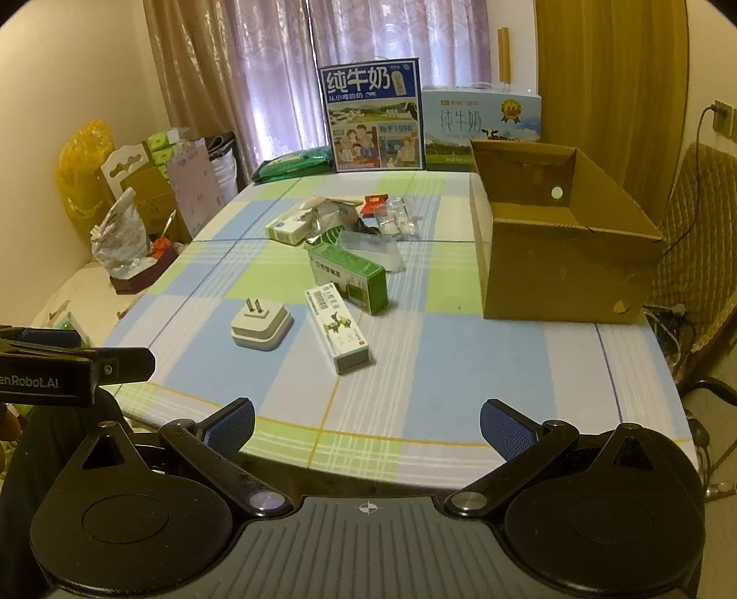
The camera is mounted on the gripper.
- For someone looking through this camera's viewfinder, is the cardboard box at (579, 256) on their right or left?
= right
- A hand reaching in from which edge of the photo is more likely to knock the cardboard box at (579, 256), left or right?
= right
